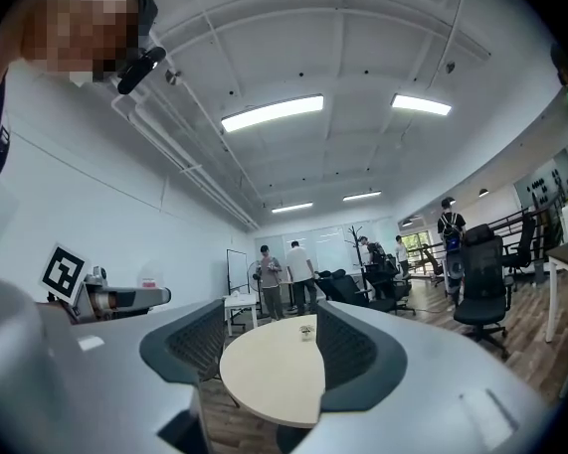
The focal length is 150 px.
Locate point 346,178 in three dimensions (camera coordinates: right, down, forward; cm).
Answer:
(200.8, -154.6, 453.9)

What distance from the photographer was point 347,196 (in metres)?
4.22

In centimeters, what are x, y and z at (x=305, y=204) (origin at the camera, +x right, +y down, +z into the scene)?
(63.5, -65.9, 430.0)

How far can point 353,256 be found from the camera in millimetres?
4964

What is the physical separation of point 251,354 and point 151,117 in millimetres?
2414

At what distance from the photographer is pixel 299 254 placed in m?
3.35

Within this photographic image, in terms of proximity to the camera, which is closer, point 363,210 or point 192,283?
point 192,283

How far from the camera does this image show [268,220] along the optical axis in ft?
18.52

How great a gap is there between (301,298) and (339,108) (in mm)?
4081

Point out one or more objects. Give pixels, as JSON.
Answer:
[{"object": "table", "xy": [271, 376]}]

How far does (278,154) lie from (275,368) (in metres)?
3.63

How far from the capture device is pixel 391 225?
5.02 meters

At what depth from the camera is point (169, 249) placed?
73.99 inches

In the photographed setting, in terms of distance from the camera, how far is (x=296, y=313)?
3.40 m

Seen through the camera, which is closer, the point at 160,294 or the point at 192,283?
the point at 160,294

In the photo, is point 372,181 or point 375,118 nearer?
point 375,118

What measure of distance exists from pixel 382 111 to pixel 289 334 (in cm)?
396.2

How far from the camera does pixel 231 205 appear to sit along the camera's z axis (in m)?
3.43
